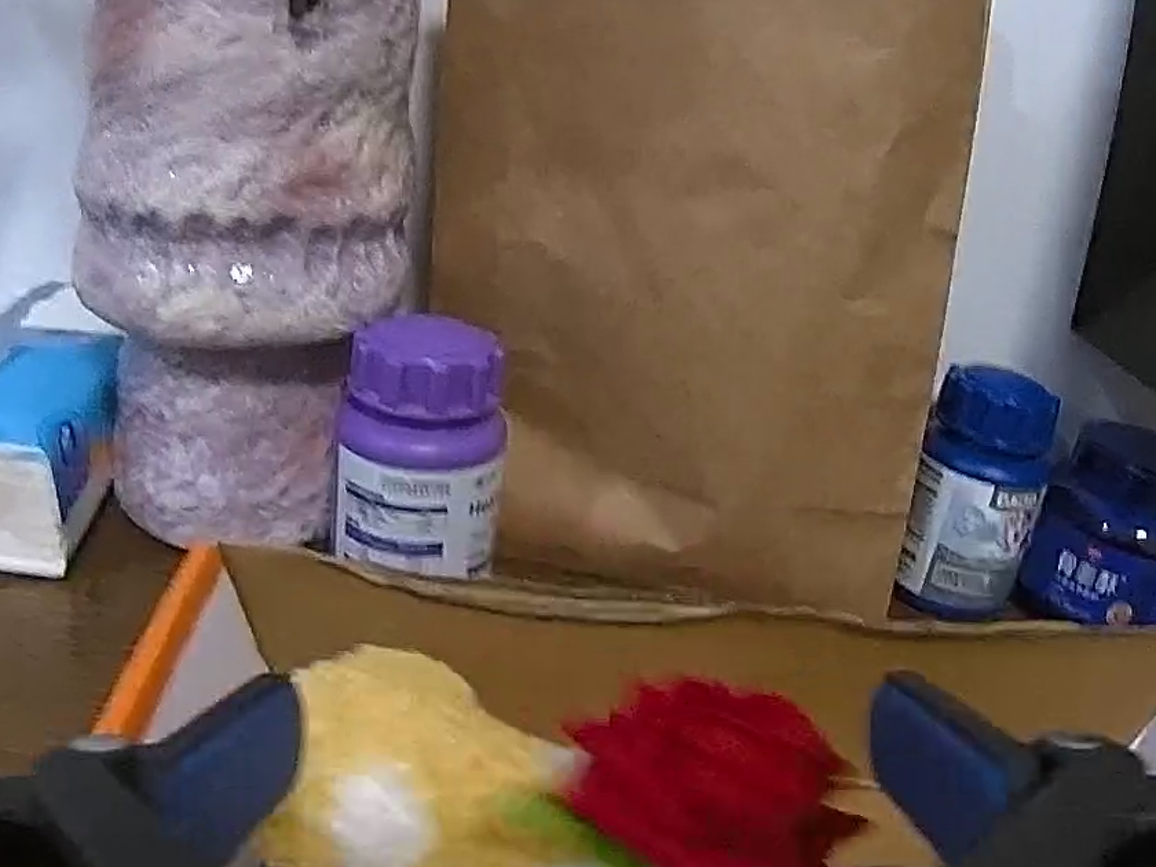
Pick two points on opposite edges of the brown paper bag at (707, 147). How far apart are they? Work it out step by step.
Physical size: about 20.5 cm
Endpoints: (437, 106), (963, 186)
Size in the image = sqrt((963 - 437)^2 + (186 - 106)^2) = 532 px
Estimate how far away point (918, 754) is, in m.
0.13
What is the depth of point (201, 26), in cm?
29.6
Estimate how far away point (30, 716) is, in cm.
28.7
